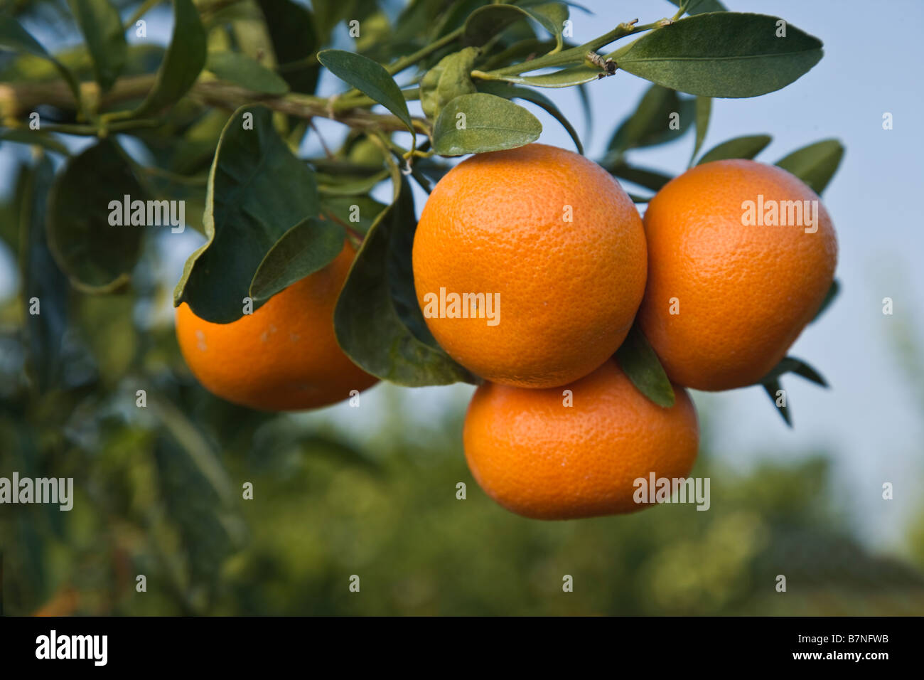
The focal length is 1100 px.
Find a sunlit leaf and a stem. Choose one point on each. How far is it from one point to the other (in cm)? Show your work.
Sunlit leaf: pixel (246, 214), depth ≈ 32.3 cm
Stem: pixel (567, 52), depth ≈ 31.0 cm
Offset in the image plane ≈ 10.3 cm
Depth offset = 32.3 − 31.0 = 1.3 cm
Distance = √(offset in the image plane² + depth offset²) = √(10.3² + 1.3²) = 10.4 cm
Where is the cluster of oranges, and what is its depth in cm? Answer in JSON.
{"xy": [564, 319], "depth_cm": 30.1}
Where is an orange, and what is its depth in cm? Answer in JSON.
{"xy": [529, 264], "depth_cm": 29.8}
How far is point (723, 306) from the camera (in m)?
0.317
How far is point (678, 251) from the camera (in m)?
0.321
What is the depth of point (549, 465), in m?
0.334
